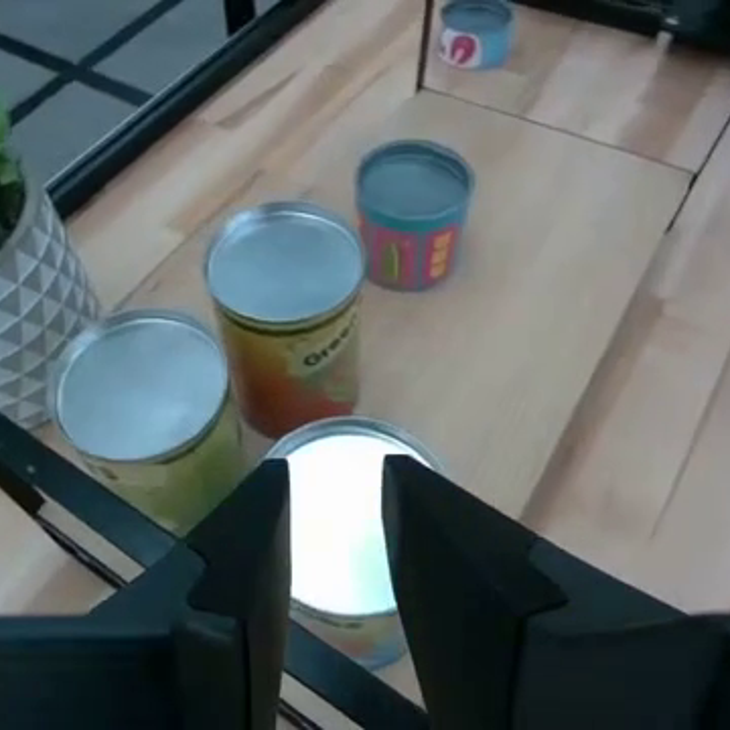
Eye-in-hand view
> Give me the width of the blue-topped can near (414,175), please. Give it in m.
around 0.056 m
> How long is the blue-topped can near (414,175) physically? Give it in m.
around 0.084 m
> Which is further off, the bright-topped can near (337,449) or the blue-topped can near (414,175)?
the blue-topped can
